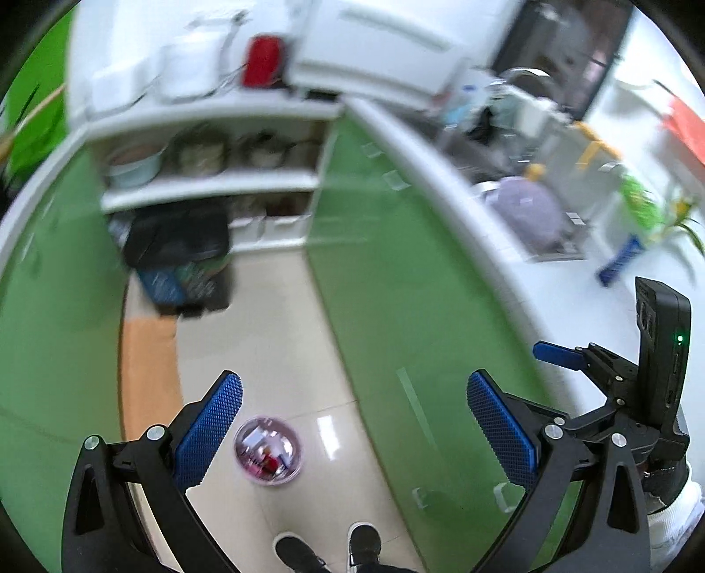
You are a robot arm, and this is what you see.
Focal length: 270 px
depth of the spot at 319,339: 113.1 centimetres.
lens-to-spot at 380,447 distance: 84.6 centimetres.
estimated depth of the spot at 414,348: 60.7 centimetres.
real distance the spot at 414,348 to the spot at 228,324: 79.5 centimetres.
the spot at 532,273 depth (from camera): 36.7 centimetres.
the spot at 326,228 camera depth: 102.1 centimetres.
